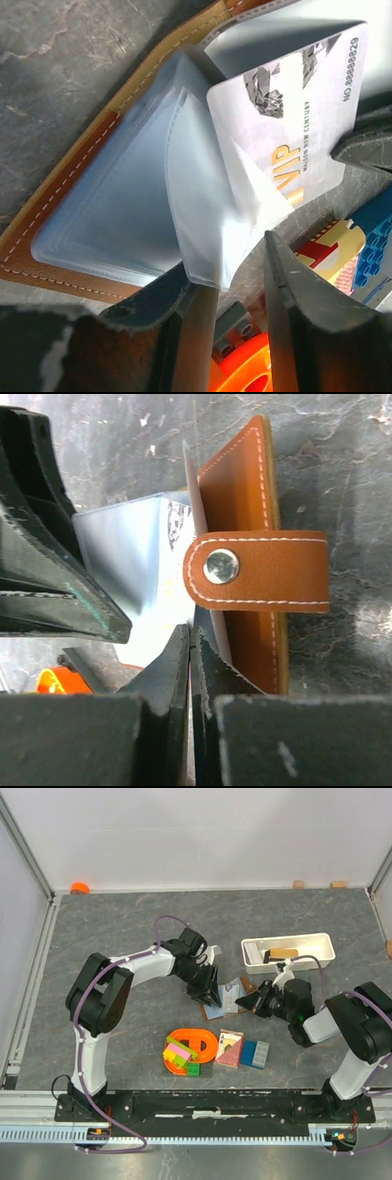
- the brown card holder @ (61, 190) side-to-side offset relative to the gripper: 5.1 cm to the left
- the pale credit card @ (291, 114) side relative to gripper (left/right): right
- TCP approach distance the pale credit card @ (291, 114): 1.6 cm
